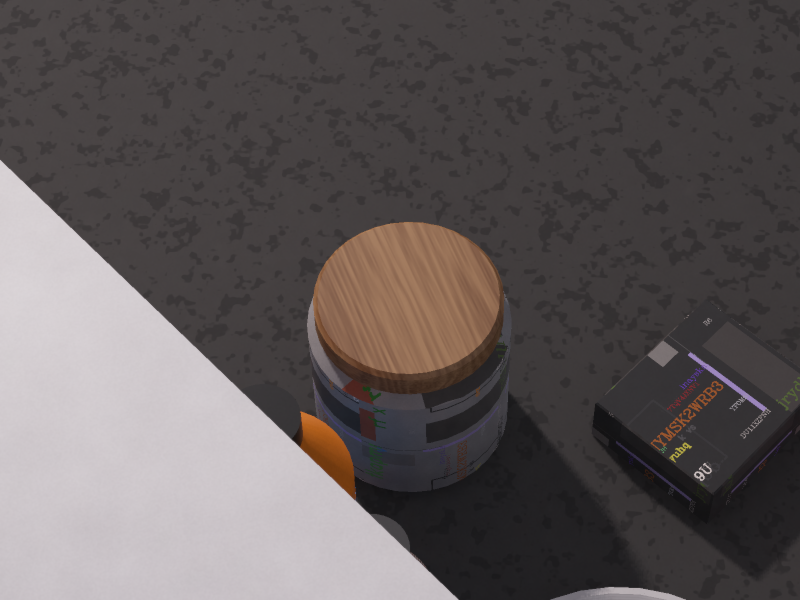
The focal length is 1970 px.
Prompt: depth check: pixel (x=318, y=480) vs pixel (x=365, y=447), which is farther
Tell me briefly.
Response: It would be pixel (x=365, y=447).

Prompt: Depth of the jar seen at (x=411, y=354) from the viewer? Tell me briefly.
Response: Looks like 32.6 inches.

Prompt: What's the distance to pixel (x=469, y=473) from the camera position? Tell me briefly.
Response: I'd say 35.4 inches.

Prompt: How far from the camera would you say pixel (x=709, y=474) is? Tell me briefly.
Response: Approximately 34.3 inches.

Prompt: What distance is pixel (x=371, y=433) from the camera at? Tell me briefly.
Response: It's about 33.8 inches away.

